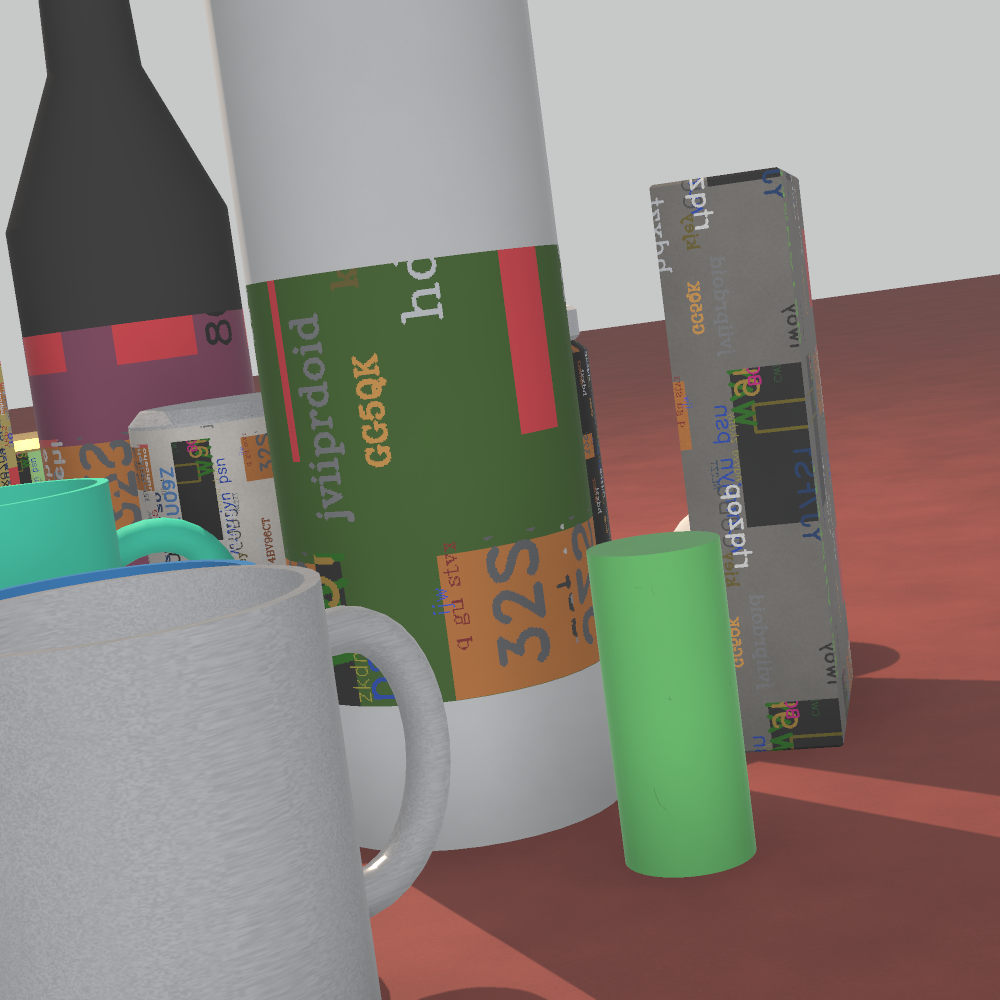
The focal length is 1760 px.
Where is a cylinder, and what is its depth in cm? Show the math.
Position in the image: (672, 703)
Opposite edges: (651, 534), (694, 875)
Apparent size = √((694 − 651)² + (875 − 534)²) = 344 px
Actual size ≈ 8.3 cm
Depth = focal length × actual size ÷ apparent size = 1760 × 8.3 ÷ 344 = 42.5 cm
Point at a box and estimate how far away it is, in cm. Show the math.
Position in the image: (758, 444)
Opposite edges: (723, 175), (791, 749)
Apparent size = √((791 − 723)² + (749 − 175)²) = 578 px
Actual size ≈ 16.8 cm
Depth = focal length × actual size ÷ apparent size = 1760 × 16.8 ÷ 578 = 51.2 cm
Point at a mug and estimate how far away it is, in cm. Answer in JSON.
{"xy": [199, 789], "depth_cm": 29.9}
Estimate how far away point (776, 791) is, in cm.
48.1
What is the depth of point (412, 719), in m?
0.380
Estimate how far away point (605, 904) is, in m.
0.412
